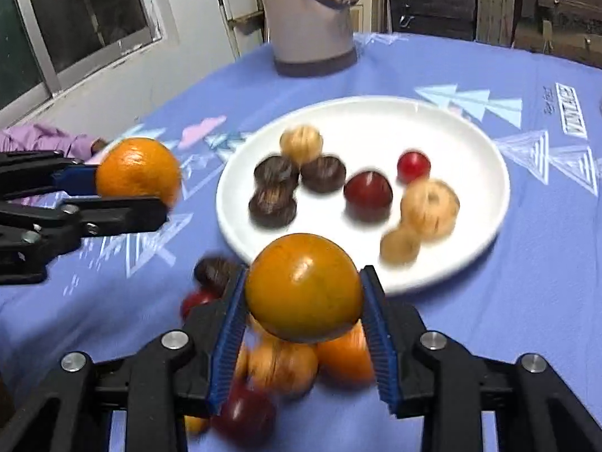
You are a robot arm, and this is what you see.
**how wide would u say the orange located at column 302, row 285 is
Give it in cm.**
Maybe 3.7cm.

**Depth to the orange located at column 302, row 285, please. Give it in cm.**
It's 9.6cm away.

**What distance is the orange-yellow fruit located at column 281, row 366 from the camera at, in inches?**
Looks like 6.8in.

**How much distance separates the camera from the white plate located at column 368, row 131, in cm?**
The camera is 37.8cm from the white plate located at column 368, row 131.

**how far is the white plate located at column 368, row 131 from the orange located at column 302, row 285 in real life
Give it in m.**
About 0.306m.

